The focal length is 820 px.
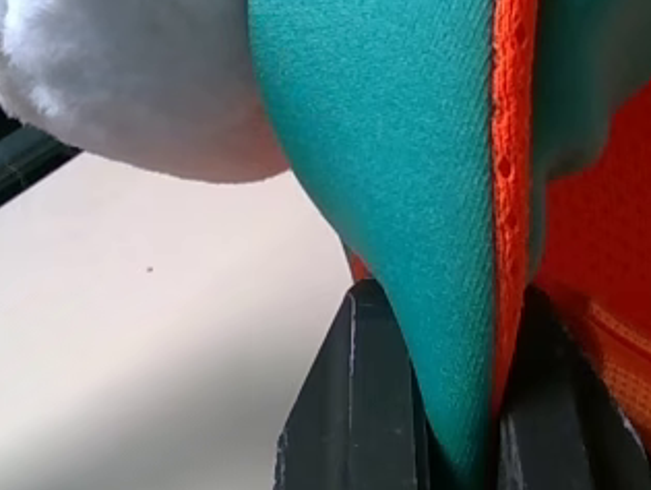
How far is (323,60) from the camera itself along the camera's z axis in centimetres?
9.1

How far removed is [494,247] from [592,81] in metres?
0.021

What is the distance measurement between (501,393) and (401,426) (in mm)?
12

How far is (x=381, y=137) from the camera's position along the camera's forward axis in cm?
8.7

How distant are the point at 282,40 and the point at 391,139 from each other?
19 mm

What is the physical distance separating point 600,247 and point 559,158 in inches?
2.24

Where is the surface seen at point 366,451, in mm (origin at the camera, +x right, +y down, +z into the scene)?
(4, 20, 80)

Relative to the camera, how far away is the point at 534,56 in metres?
0.081

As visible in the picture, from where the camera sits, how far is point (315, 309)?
414 mm

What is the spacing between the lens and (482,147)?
0.080 metres

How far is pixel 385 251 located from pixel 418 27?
0.025m

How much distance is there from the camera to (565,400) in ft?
0.283

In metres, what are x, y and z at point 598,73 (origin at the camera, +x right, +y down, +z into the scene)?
(0.029, -0.018, 0.086)

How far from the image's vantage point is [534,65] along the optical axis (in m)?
0.081

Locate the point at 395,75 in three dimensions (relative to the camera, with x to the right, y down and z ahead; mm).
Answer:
(7, -18, 84)

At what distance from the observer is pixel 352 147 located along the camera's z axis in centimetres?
9.0

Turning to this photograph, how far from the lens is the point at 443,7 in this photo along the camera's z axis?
0.259 feet
